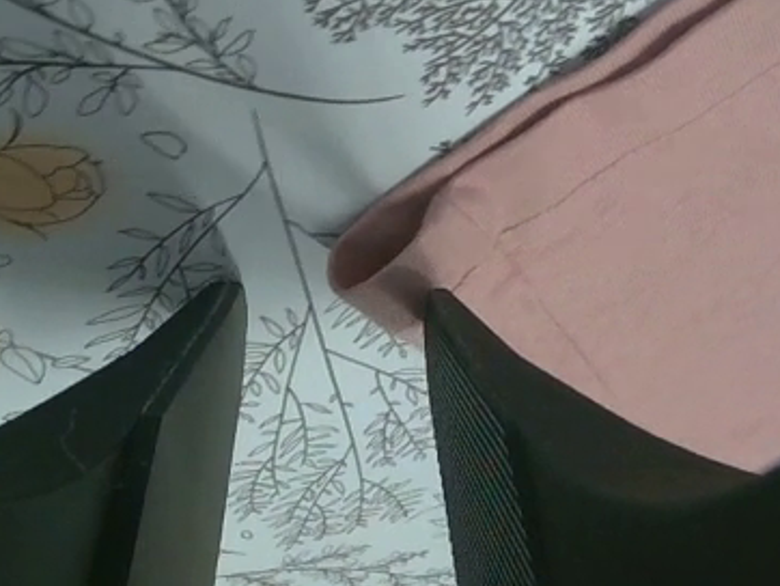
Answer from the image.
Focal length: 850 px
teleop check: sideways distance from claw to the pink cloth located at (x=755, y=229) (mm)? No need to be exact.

Right 90 mm.

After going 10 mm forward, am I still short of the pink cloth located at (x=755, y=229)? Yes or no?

Yes.

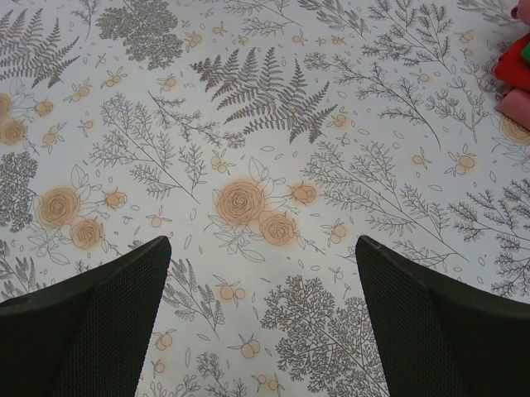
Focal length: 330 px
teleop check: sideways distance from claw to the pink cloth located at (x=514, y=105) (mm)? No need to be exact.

Right 219 mm.

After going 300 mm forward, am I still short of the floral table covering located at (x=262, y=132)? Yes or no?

No.

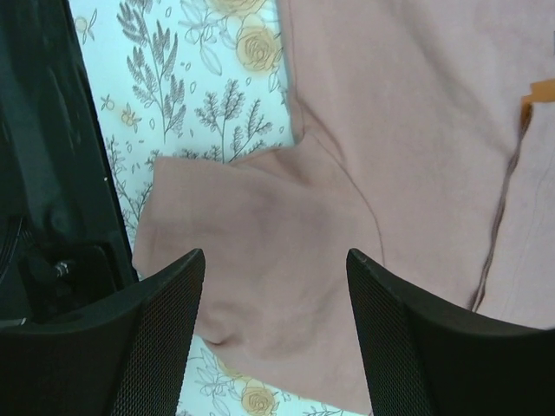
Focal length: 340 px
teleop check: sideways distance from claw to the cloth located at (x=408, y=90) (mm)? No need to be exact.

Right 82 mm.

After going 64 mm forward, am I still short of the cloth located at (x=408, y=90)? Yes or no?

Yes.

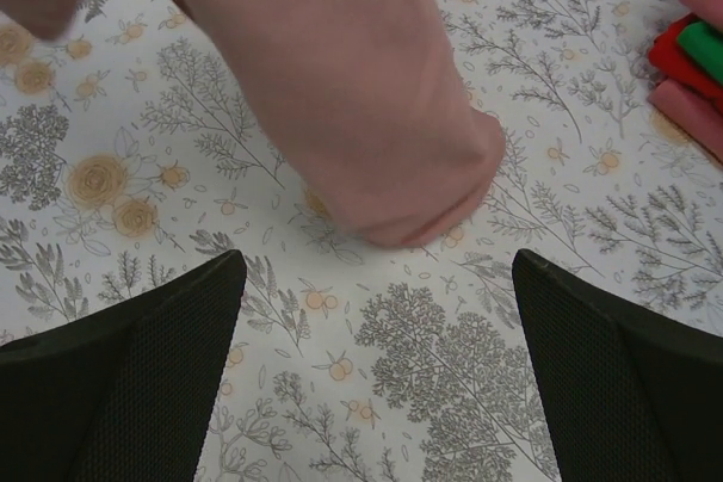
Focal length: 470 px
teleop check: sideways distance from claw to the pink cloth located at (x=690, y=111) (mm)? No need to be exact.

Right 226 mm.

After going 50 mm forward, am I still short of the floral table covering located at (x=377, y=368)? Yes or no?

No.

